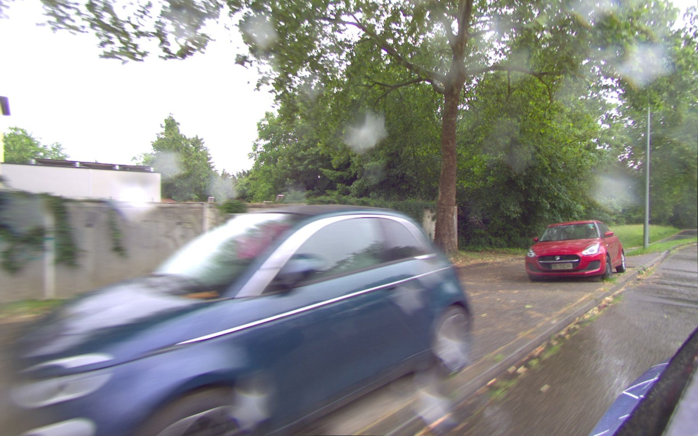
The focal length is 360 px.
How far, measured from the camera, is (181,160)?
1507 inches

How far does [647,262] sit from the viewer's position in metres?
11.7

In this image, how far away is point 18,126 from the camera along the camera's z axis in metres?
37.5

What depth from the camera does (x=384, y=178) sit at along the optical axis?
2652cm

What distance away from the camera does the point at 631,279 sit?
27.8 ft

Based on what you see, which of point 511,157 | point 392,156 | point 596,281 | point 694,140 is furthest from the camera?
point 694,140

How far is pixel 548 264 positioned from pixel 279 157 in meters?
25.8

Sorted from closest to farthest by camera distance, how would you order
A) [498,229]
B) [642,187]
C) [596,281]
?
[596,281] → [498,229] → [642,187]

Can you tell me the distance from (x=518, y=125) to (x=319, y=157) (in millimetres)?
20283

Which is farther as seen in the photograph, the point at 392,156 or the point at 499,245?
the point at 392,156

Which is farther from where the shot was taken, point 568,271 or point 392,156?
point 392,156

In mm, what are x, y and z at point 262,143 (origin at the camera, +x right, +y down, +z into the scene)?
(-7879, -6524, 34795)

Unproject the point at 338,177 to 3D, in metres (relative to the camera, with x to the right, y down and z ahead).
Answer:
(-0.45, -2.70, 27.69)

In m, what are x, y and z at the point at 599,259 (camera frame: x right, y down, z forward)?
(5.67, 0.98, 8.03)

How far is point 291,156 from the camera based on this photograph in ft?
105

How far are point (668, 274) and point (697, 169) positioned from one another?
111ft

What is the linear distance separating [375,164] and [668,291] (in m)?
16.5

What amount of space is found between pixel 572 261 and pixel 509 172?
11501mm

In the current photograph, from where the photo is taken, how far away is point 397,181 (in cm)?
2729

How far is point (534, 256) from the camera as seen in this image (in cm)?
866

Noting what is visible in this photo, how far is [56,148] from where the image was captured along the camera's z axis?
41.1 meters

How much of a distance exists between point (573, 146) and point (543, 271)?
18.6 m

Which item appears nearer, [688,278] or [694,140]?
[688,278]
